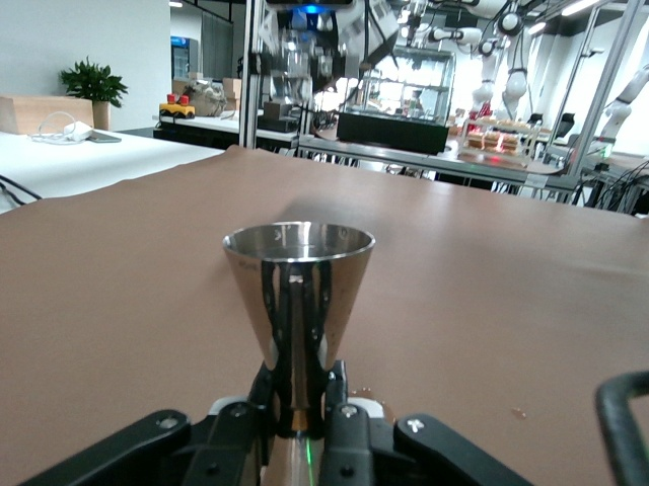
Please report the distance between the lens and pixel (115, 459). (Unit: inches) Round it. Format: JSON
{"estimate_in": 4}
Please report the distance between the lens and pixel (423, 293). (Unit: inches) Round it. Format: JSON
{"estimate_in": 18}
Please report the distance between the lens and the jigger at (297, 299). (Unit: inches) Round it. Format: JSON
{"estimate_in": 4}
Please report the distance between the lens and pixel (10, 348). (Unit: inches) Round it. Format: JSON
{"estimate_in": 11}
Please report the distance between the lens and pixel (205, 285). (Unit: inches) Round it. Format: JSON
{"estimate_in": 16}
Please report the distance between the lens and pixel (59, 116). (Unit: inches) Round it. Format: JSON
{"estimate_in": 44}
